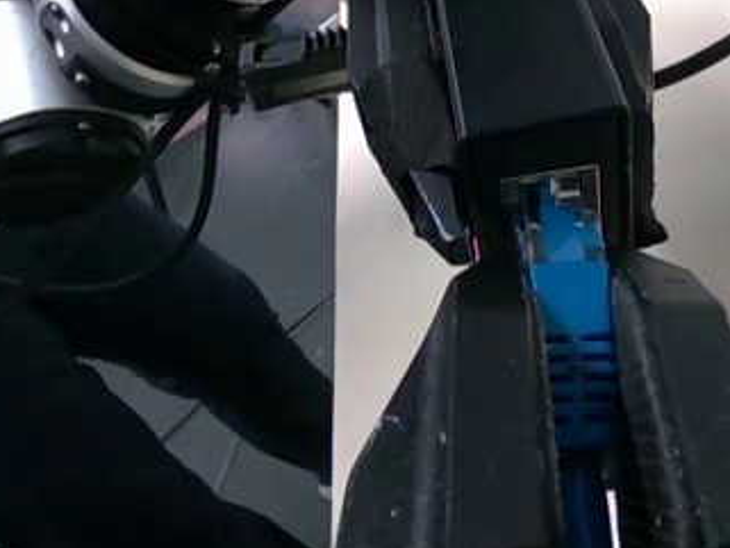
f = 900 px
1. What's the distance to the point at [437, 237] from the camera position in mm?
119
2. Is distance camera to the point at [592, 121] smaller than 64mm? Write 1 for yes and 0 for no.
0
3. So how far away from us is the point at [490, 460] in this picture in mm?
63
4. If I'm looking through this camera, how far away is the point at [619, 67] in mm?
113
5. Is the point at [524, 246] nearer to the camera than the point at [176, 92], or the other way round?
point at [524, 246]
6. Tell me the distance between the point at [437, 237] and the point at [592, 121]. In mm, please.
29
